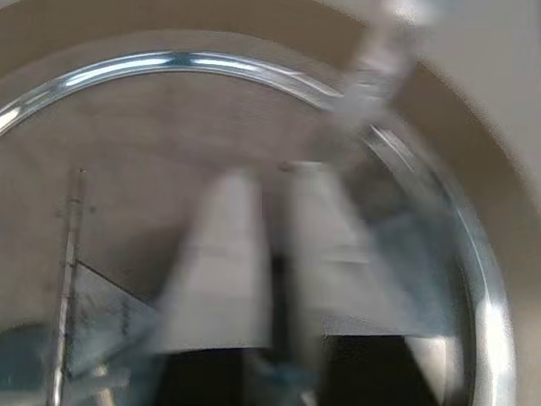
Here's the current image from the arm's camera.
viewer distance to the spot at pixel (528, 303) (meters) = 0.220
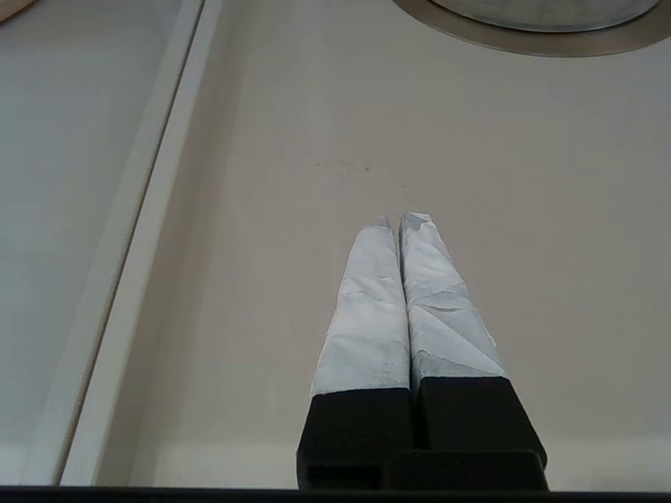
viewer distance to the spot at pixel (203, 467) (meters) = 0.220
